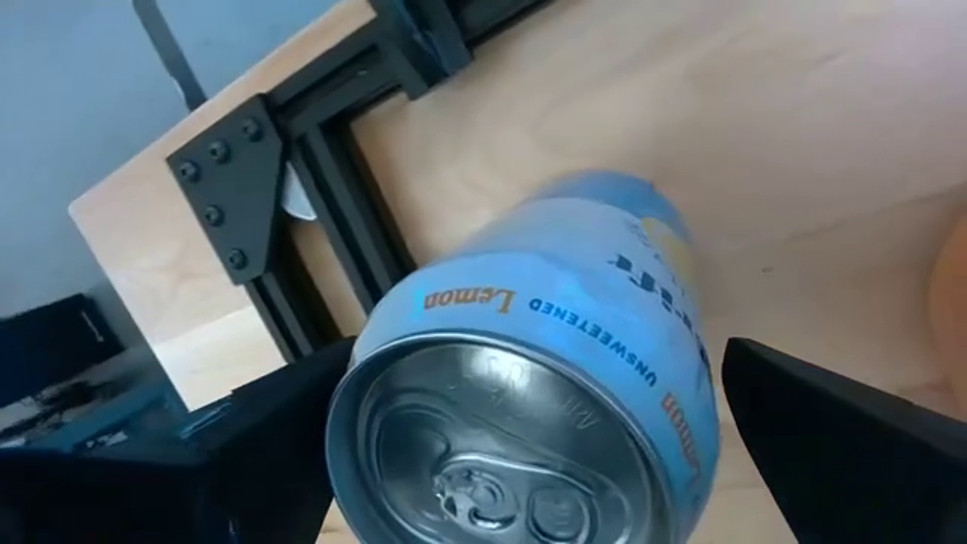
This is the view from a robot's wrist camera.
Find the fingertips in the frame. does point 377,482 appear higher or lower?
Point 377,482 is lower in the frame.
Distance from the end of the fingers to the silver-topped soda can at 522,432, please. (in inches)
Close to 1.5 inches.
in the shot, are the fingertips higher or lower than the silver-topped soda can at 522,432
The fingertips are higher in the shot.
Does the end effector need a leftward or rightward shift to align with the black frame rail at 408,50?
Going by the photo, left.
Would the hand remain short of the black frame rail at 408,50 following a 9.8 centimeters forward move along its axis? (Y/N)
N
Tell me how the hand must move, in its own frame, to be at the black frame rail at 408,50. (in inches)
Go 1.4 inches to the left, 2.8 inches up and 2.9 inches forward.
